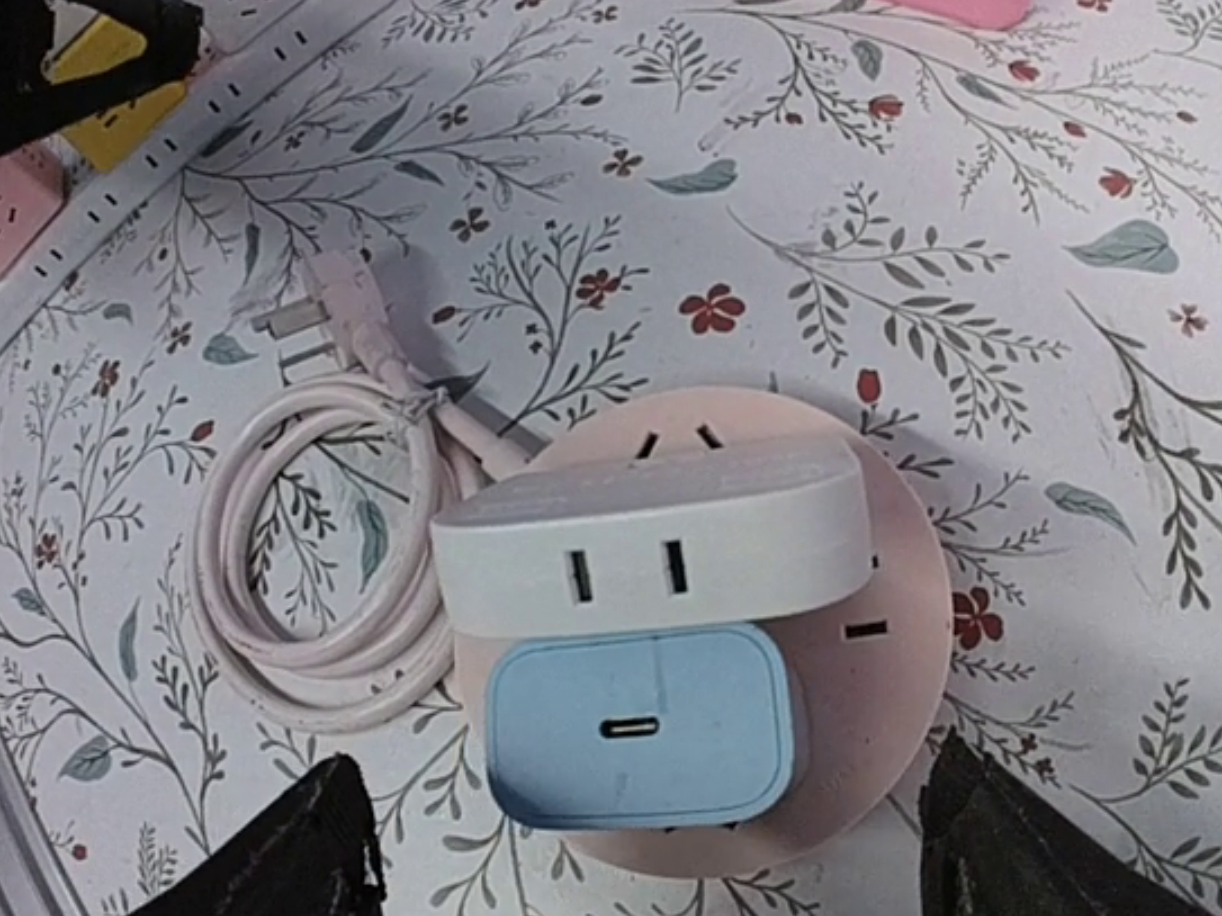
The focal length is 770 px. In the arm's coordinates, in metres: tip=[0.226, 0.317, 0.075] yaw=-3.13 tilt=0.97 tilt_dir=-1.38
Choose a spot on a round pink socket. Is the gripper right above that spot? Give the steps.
Round pink socket: pixel (867, 658)
Where the gripper would land: (648, 799)
Error right in the picture ~ 0.031 m
Error up in the picture ~ 0.024 m
Picture right, in the arm's axes = (cos(yaw), sin(yaw)) = (cos(-3.13), sin(-3.13)) = (-1.000, -0.012)
Picture up, in the arm's axes = (-sin(yaw), cos(yaw)) = (0.012, -1.000)
Move = error right * picture right + error up * picture up = 0.031 * (-1.000, -0.012) + 0.024 * (0.012, -1.000) = (-0.031, -0.024) m
Target = tip + move = (0.226, 0.317) + (-0.031, -0.024) = (0.195, 0.293) m
Length of the move = sqrt((-0.031)**2 + (-0.024)**2) = 0.039 m
Lined up (within 0.02 m)? 0.039 >= 0.02, so no
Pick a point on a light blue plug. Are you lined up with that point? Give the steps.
Light blue plug: pixel (622, 728)
Where the gripper would land: (648, 799)
Error right in the picture ~ -0.003 m
Error up in the picture ~ 0.009 m
Picture right, in the arm's axes = (cos(yaw), sin(yaw)) = (cos(-3.13), sin(-3.13)) = (-1.000, -0.012)
Picture up, in the arm's axes = (-sin(yaw), cos(yaw)) = (0.012, -1.000)
Move = error right * picture right + error up * picture up = -0.003 * (-1.000, -0.012) + 0.009 * (0.012, -1.000) = (0.003, -0.009) m
Target = tip + move = (0.226, 0.317) + (0.003, -0.009) = (0.229, 0.308) m
Length of the move = sqrt(0.003**2 + (-0.009)**2) = 0.009 m
Lined up (within 0.02 m)? 0.009 < 0.02, so yes
